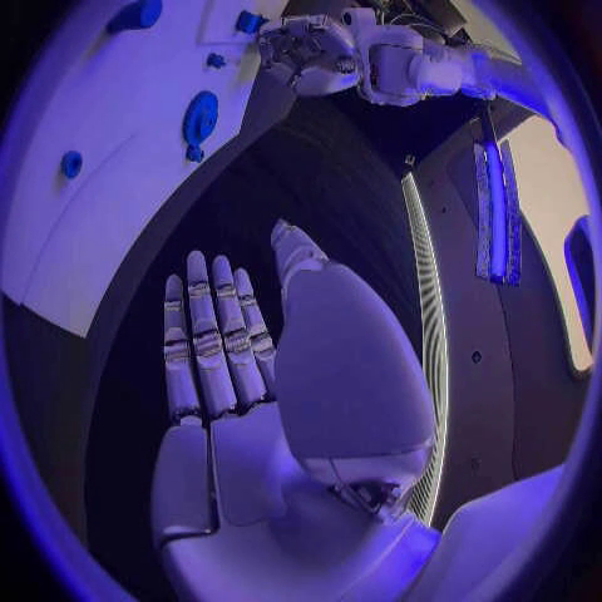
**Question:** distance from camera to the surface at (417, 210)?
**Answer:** 162 centimeters.

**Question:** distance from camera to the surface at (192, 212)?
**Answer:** 30 centimeters.

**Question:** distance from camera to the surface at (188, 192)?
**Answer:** 25 centimeters.

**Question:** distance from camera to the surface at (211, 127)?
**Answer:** 17 centimeters.

